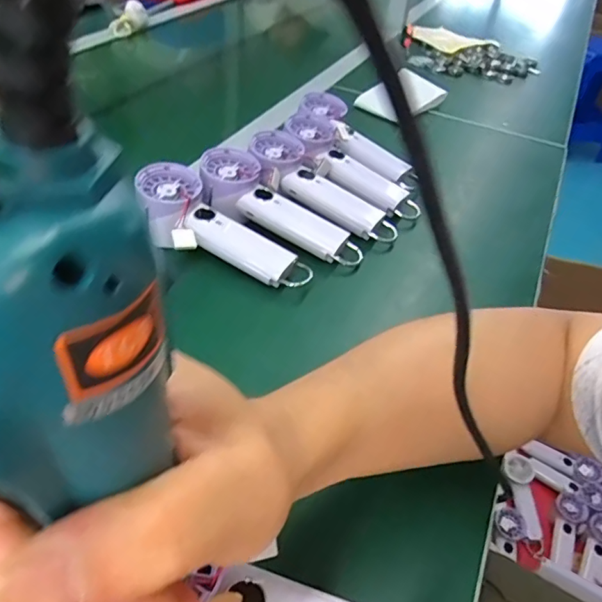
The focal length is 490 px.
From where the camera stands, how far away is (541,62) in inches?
41.69

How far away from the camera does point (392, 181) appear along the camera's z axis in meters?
0.594

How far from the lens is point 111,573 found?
9.9 centimetres

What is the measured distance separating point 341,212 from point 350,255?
0.180 feet

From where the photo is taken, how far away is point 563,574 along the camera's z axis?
3.179 ft

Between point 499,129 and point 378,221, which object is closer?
point 378,221

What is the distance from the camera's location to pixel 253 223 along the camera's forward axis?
0.523 meters

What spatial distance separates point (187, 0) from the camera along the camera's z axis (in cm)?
123.5

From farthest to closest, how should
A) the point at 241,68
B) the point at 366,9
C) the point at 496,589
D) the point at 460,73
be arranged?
the point at 366,9
the point at 241,68
the point at 460,73
the point at 496,589

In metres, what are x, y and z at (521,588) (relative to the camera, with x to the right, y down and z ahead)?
(0.198, 0.258, 0.438)

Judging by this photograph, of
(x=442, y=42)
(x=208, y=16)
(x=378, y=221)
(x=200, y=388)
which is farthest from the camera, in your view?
(x=208, y=16)

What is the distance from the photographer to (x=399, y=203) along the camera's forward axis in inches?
22.52

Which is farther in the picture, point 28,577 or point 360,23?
point 360,23

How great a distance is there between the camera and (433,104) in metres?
0.878

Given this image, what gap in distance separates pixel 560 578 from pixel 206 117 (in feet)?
5.366

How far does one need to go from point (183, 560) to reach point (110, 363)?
51 mm

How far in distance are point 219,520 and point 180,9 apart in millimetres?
1437

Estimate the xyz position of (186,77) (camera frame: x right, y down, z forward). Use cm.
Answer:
(-36.4, -70.8, 154.9)

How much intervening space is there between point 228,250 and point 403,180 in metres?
0.255

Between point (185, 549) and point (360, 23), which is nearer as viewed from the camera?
point (185, 549)

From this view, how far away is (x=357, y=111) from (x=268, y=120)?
7.08 inches

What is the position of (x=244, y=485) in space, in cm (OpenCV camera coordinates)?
(-1.4, 4.7, 12.5)

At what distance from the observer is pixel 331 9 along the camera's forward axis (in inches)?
96.83
